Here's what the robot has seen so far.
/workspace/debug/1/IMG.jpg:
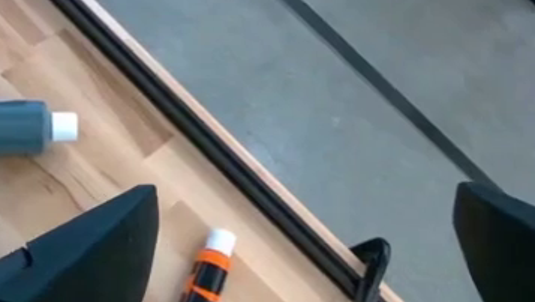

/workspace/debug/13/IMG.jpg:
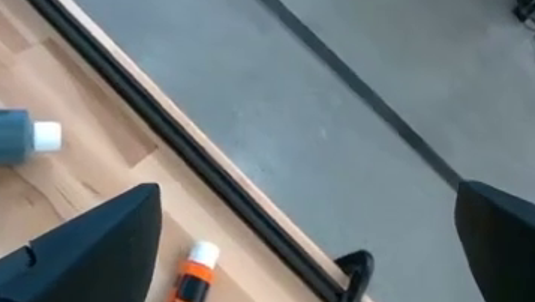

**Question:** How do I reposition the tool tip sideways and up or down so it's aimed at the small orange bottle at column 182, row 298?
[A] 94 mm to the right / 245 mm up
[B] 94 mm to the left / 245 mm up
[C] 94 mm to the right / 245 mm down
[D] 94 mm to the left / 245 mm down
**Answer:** D

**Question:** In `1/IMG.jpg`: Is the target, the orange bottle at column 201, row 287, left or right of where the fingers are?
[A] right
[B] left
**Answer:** B

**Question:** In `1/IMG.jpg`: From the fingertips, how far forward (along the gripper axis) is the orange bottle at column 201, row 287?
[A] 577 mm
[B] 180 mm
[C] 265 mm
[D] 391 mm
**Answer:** C

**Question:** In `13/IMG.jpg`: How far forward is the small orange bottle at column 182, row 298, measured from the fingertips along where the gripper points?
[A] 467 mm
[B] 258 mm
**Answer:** B

